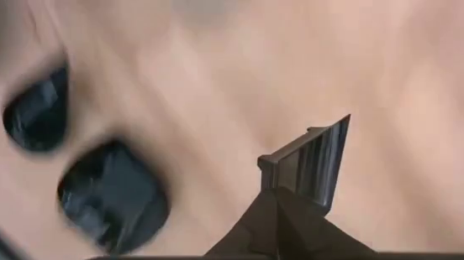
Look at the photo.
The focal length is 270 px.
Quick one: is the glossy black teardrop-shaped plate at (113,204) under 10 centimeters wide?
yes
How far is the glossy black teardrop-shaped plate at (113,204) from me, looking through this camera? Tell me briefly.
Roughly 20.8 centimeters.
